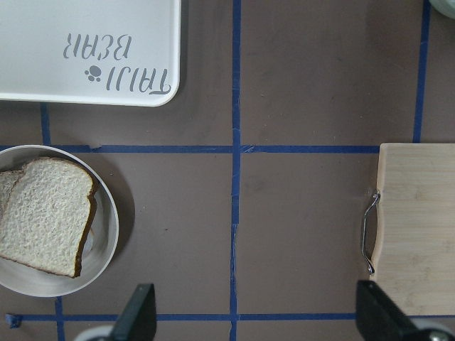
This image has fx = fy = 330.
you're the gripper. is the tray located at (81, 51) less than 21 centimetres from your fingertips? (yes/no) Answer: no
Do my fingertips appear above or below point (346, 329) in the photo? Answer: above
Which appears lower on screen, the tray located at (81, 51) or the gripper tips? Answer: the gripper tips
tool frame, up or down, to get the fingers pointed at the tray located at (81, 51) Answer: up
